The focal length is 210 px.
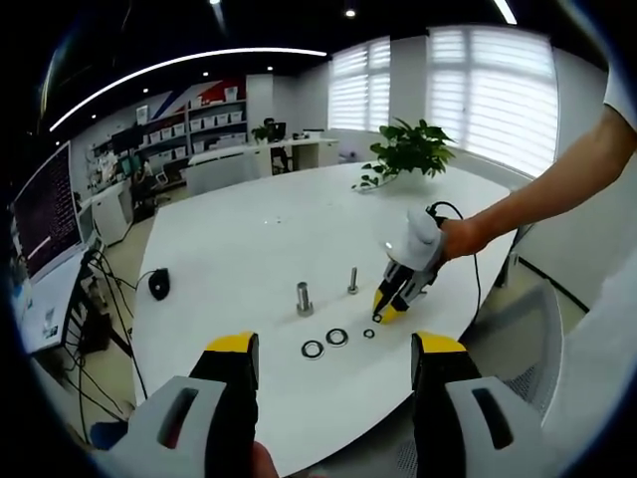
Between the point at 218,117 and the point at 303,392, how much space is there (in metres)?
4.925

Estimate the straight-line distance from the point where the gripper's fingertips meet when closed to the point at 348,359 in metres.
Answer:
0.216

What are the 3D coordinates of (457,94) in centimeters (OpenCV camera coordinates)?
(156.6, -184.1, 175.2)

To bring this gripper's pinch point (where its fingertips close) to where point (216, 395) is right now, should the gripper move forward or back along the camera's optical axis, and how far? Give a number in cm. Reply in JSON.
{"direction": "back", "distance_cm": 6.5}

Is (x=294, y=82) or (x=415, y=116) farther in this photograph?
(x=294, y=82)

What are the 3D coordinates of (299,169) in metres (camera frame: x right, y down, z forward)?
(-0.530, -1.266, 3.432)

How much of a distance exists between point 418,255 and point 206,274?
1.523 ft

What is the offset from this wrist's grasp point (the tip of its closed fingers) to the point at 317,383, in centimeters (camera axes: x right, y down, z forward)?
(-2.2, 14.5, 14.2)

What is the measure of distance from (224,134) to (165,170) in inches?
59.12

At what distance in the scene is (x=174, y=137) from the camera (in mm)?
3085

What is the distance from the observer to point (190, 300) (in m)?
0.376

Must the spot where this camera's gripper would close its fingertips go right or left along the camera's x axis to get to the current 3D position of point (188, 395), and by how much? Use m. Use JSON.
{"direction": "left", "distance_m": 0.055}

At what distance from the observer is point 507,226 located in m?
0.228

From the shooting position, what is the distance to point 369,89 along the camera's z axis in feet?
9.130

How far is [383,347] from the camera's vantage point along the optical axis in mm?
310

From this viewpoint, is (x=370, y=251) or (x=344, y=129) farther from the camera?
(x=344, y=129)

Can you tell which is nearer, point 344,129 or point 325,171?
point 325,171

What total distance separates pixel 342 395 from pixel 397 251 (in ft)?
0.712

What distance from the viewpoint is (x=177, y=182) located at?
3400 millimetres

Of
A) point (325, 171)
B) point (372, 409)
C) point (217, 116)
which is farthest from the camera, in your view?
point (217, 116)

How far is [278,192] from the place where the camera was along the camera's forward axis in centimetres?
92.5

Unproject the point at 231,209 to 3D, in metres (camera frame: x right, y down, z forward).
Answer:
(-0.397, -0.137, 0.776)

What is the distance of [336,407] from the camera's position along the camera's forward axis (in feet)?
0.739

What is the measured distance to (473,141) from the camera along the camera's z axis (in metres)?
1.877

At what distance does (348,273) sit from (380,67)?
11.682 ft

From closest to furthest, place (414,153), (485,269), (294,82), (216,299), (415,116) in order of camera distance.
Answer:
(216,299) < (485,269) < (414,153) < (415,116) < (294,82)

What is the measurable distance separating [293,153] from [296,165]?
0.222 meters
